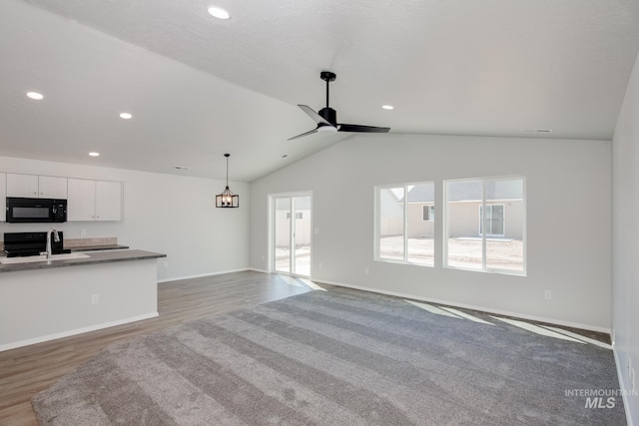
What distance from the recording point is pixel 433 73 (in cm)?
262

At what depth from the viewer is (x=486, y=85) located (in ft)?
8.81

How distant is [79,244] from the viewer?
6.07 m

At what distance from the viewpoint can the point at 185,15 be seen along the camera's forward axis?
218cm

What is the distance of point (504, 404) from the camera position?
8.36ft

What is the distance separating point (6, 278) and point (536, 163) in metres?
6.87

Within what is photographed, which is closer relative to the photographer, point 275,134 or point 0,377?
point 0,377

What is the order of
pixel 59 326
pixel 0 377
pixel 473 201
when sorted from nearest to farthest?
pixel 0 377 < pixel 59 326 < pixel 473 201

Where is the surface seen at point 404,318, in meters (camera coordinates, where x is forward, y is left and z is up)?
(4.66, -1.24, -1.54)

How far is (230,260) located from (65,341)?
15.7ft

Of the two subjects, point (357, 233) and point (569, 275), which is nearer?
point (569, 275)

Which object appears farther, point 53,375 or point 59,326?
point 59,326

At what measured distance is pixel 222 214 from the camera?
330 inches

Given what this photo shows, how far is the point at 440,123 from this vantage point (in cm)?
439

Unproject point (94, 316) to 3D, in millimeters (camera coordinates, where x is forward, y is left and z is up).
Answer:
(4246, 2984, -1376)

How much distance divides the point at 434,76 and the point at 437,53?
1.53 ft

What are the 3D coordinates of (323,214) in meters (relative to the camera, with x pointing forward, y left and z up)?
(7.23, -0.10, -0.05)

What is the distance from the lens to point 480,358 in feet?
11.1

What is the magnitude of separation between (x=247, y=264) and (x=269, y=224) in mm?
1459

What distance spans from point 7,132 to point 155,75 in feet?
9.15

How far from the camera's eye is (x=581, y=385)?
2826 mm

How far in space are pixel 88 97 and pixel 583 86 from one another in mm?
4839

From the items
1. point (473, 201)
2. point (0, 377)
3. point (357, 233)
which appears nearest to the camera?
point (0, 377)
